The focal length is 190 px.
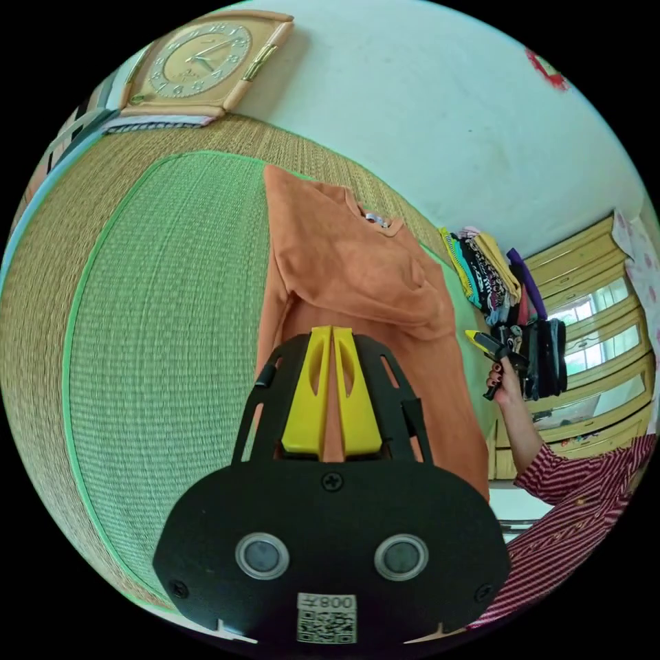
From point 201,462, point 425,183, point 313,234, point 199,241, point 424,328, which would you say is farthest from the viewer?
point 425,183

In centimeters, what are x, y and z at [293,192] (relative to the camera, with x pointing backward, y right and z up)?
(-22.5, -5.3, 20.4)

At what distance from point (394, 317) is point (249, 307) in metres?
0.197

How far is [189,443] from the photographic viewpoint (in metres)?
0.121

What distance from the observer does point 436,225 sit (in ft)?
2.277

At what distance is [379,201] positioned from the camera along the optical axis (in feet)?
1.391

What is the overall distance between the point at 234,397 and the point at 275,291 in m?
0.111

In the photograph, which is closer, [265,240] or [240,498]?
[240,498]

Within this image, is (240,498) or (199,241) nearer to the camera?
(240,498)

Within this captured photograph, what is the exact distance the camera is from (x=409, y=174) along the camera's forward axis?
46.0 cm

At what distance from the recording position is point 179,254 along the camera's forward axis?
0.502 feet

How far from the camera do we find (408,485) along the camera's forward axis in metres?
0.045

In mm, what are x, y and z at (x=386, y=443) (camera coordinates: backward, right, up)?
(-63, 20, -39)

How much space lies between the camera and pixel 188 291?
153 mm

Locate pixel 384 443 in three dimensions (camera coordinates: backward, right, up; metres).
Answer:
(-0.063, 0.020, -0.039)

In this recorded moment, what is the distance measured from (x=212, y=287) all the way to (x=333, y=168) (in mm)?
411

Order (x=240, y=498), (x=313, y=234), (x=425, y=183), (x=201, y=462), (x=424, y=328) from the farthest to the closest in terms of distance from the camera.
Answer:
1. (x=425, y=183)
2. (x=424, y=328)
3. (x=313, y=234)
4. (x=201, y=462)
5. (x=240, y=498)

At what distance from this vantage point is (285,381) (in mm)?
86

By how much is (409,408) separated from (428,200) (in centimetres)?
79.7

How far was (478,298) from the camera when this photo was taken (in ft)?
2.041

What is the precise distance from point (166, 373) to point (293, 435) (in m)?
0.140

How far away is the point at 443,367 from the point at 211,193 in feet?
1.600

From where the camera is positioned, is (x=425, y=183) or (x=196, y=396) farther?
(x=425, y=183)
